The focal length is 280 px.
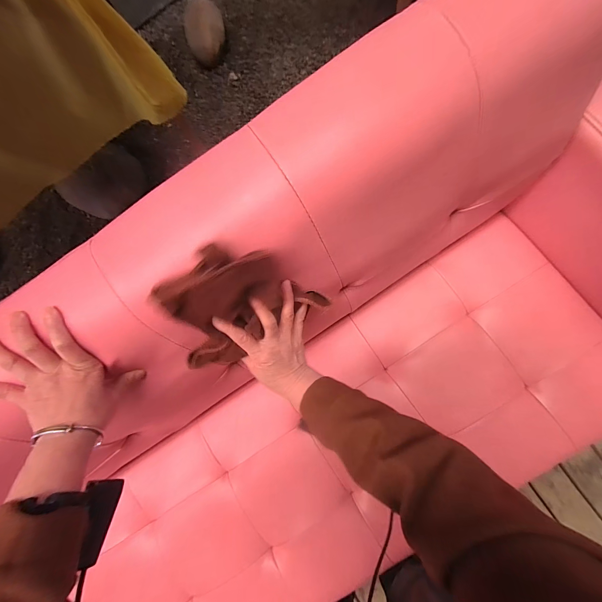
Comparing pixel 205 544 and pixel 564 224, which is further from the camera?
pixel 205 544

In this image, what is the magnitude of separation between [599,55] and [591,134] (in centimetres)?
13.4

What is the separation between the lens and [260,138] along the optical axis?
0.989 feet

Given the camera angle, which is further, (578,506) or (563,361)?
(578,506)

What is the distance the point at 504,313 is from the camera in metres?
0.618

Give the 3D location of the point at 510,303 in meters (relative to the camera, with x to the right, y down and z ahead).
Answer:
(0.458, 0.006, 0.618)

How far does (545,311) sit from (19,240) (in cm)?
176.1

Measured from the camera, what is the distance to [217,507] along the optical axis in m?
0.673

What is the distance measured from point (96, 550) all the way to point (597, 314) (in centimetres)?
90.1

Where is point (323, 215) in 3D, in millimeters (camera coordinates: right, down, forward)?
(25, -99, 325)

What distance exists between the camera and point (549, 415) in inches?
22.91

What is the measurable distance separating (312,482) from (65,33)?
1.065 metres

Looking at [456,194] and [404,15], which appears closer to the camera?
[404,15]

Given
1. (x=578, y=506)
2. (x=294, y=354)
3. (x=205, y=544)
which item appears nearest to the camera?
(x=294, y=354)

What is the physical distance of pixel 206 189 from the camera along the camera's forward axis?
31.5cm

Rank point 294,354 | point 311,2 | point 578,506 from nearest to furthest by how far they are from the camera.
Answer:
point 294,354 → point 578,506 → point 311,2

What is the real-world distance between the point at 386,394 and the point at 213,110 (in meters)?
1.206

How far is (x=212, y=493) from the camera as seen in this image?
2.210 ft

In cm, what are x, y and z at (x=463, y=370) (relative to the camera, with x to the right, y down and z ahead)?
(35.1, 15.0, 61.1)

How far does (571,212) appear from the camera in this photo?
537 millimetres

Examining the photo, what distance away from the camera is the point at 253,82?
44.69 inches

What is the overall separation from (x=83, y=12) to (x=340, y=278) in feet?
2.260

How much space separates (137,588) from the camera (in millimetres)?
648
